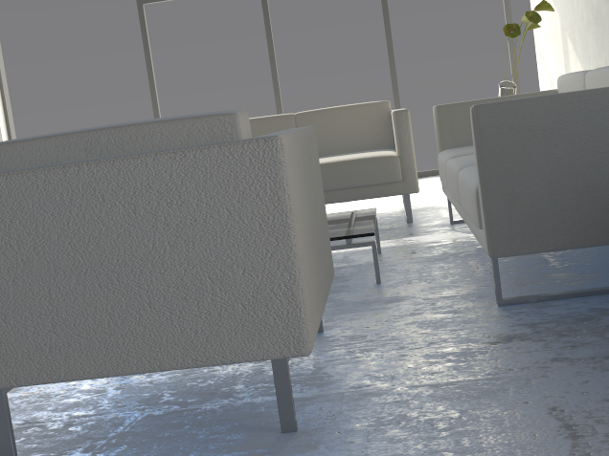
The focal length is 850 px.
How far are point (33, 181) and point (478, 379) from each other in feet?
3.39

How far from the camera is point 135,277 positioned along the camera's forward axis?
1.69 metres

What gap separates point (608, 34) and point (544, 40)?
1525 mm

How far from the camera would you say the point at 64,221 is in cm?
168

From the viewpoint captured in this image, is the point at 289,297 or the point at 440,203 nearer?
the point at 289,297

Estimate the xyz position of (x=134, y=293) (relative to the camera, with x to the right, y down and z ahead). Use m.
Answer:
(-0.34, 0.13, 1.69)

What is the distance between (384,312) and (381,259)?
90 cm

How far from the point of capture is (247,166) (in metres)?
1.64

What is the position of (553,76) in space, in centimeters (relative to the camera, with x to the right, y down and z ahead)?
(155, -94, 523)

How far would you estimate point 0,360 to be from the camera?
1738 mm

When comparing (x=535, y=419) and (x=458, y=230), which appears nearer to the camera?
(x=535, y=419)

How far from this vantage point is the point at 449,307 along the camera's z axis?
2.55 metres

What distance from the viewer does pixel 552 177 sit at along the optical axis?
2.36 meters

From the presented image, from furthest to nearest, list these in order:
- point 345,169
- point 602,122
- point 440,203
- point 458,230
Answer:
point 440,203 > point 345,169 > point 458,230 > point 602,122

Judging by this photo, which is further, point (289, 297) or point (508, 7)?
point (508, 7)

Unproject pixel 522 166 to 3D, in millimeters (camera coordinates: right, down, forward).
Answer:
(609, -171, 2364)

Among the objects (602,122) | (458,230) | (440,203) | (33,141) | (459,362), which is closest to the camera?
(33,141)

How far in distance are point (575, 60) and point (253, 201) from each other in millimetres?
3454

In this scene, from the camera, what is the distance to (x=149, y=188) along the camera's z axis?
65.3 inches

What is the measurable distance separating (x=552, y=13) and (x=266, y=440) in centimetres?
403

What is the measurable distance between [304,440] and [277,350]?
181 mm

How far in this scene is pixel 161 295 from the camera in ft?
5.54

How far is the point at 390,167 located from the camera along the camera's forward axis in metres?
4.39
